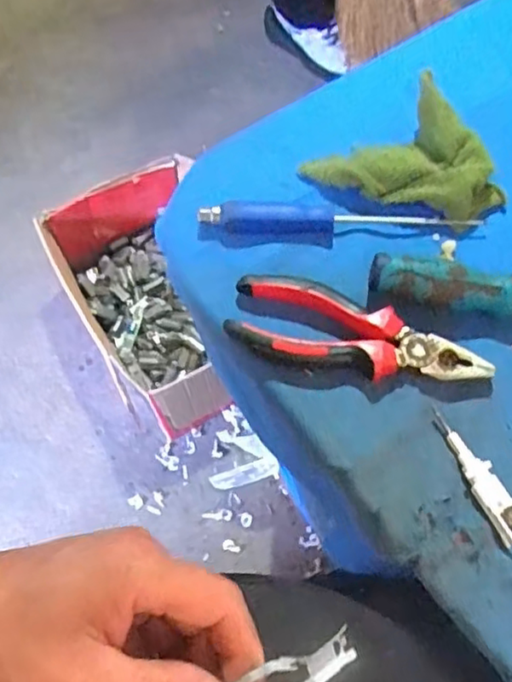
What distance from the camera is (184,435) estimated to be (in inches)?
41.75

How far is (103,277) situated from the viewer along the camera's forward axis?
1.151 metres

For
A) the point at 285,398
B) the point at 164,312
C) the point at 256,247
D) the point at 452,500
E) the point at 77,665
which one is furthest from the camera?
the point at 164,312

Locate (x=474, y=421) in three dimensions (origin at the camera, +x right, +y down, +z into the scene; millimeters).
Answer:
(129, 47, 374)

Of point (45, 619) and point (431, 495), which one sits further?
point (431, 495)

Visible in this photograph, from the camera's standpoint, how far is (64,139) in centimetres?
139.9

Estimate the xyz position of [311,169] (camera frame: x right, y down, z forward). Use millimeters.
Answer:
(39, -121, 461)

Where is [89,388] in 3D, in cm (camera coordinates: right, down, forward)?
(-28.7, 8.3, 112.3)

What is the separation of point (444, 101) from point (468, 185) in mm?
67

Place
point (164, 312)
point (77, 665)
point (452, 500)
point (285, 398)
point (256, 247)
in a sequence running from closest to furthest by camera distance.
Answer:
point (77, 665), point (452, 500), point (285, 398), point (256, 247), point (164, 312)

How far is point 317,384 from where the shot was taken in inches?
15.45

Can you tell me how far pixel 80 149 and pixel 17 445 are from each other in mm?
672

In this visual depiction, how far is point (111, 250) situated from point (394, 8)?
25.34 inches

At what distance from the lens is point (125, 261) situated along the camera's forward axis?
120.0cm

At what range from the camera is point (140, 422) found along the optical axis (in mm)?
1062

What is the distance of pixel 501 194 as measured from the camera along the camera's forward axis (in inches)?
17.70

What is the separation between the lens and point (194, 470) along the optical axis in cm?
103.1

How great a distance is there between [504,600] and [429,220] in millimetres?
247

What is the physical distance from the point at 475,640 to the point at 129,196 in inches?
37.01

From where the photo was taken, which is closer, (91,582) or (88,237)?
(91,582)

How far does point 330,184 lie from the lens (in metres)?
0.456

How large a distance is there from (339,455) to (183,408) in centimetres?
61.4

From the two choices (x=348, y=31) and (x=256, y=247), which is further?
(x=348, y=31)
